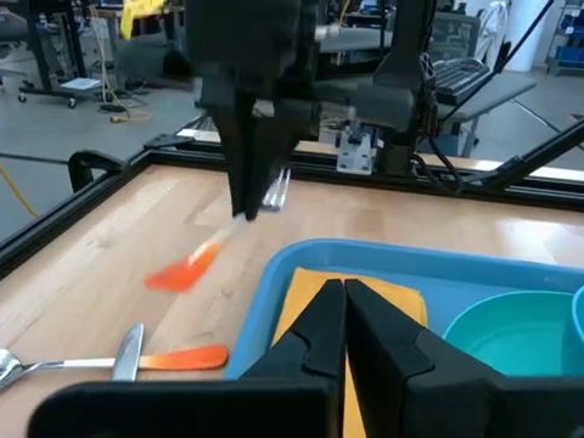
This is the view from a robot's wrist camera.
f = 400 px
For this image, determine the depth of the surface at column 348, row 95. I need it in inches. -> 9
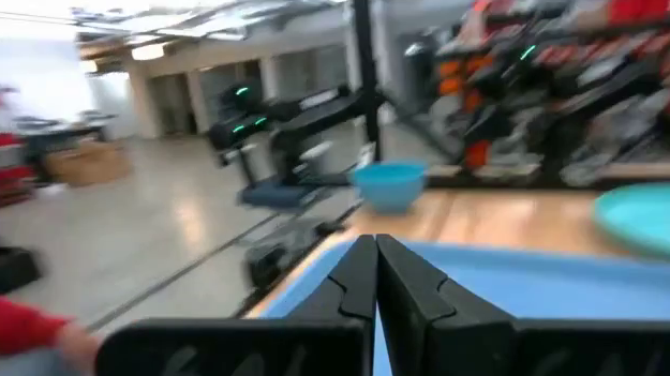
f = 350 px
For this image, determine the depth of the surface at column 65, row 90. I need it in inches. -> 181
